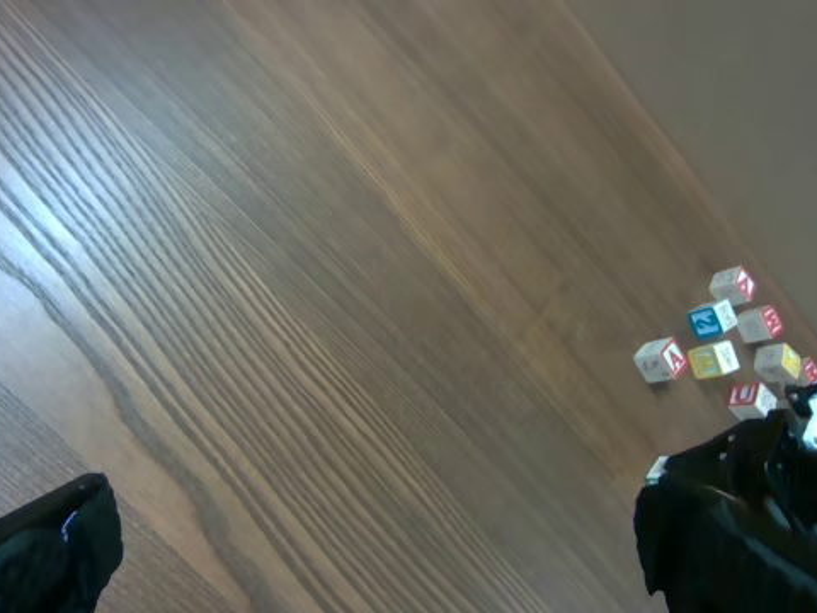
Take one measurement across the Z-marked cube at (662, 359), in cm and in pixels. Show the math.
Actual size: about 4.1 cm
Edges: (640, 371), (681, 351)
Size in the image = sqrt((681 - 640)^2 + (371 - 351)^2) = 46 px
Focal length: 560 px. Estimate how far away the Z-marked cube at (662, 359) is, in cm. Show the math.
Distance = focal length * actual size / size in the image = 560 * 4.1 / 46 = 49.9 cm
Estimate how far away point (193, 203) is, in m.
0.36
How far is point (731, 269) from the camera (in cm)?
60.0
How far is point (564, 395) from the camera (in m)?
0.47
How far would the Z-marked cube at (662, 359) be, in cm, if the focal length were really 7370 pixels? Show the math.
Distance = focal length * actual size / size in the image = 7370 * 4.1 / 46 = 656.9 cm
